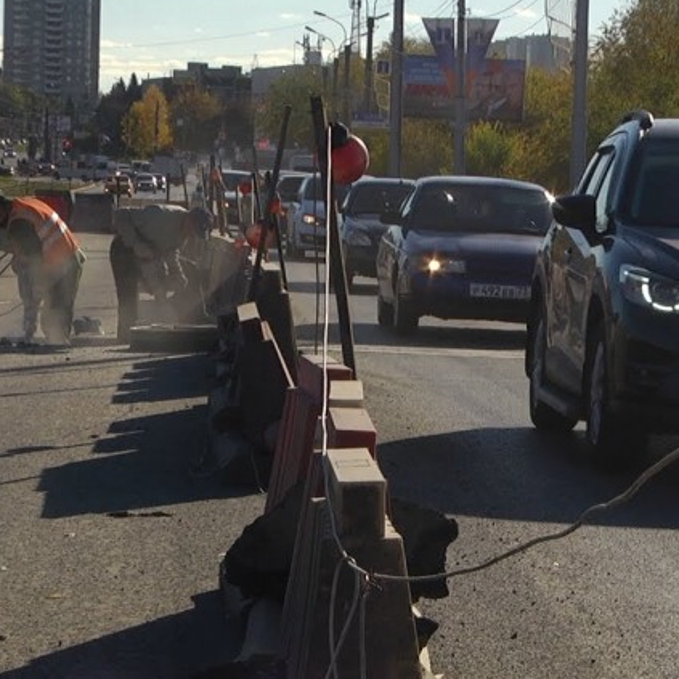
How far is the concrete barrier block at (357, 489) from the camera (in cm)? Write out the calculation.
Edges: (355, 448), (360, 543)
True size ≈ 24.1 cm
Size in pixels = √((360 - 355)² + (543 - 448)²) = 95 px
Focal length ≈ 2140 px
Depth = focal length × true size / size in pixels = 2140 × 24.1 / 95 = 542.9 cm
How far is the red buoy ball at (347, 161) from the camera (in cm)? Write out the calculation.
Edges: (350, 136), (349, 184)
True size ≈ 24.0 cm
Size in pixels = √((350 - 349)² + (184 - 136)²) = 48 px
Depth = focal length × true size / size in pixels = 2140 × 24.0 / 48 = 1070.0 cm
